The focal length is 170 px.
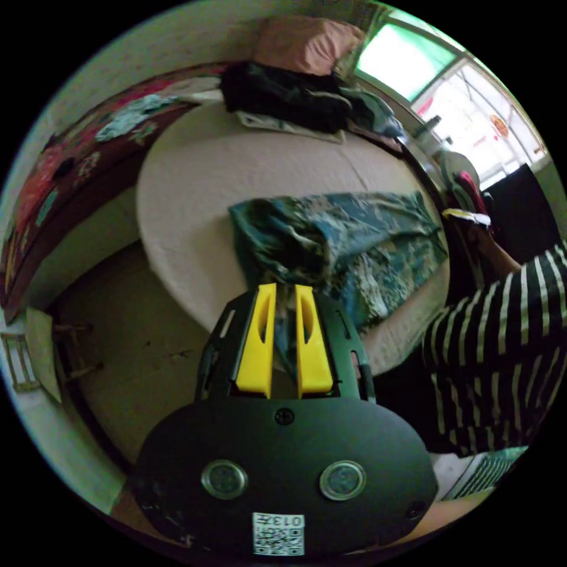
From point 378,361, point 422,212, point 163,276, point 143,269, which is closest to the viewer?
point 163,276

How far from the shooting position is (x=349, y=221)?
248 millimetres

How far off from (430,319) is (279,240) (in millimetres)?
371

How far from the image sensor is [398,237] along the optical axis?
286 millimetres

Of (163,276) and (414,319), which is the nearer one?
(163,276)

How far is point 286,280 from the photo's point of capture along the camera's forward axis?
0.622 ft

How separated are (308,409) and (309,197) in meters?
0.261

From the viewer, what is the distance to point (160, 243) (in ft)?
0.560

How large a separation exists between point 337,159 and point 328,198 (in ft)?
0.470

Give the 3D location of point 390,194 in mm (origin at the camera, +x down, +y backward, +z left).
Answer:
(-218, -309, -247)

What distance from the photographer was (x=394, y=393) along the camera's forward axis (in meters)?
0.216

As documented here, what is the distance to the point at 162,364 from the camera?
2.054 ft

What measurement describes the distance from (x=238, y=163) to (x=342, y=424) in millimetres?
319

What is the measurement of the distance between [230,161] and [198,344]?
29.62 inches

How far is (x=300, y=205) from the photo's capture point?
8.89 inches

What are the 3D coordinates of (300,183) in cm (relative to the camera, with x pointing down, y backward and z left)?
(-17.2, -24.3, -2.4)

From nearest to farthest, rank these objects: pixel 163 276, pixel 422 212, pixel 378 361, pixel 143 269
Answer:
pixel 163 276, pixel 378 361, pixel 422 212, pixel 143 269

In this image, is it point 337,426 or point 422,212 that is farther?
point 422,212

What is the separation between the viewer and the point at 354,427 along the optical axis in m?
0.041

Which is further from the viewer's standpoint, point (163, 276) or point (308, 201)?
point (308, 201)

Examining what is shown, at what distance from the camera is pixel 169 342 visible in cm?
65.6

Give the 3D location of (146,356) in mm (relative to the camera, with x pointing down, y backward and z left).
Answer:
(342, -605, 692)

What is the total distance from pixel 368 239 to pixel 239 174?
22.9 cm
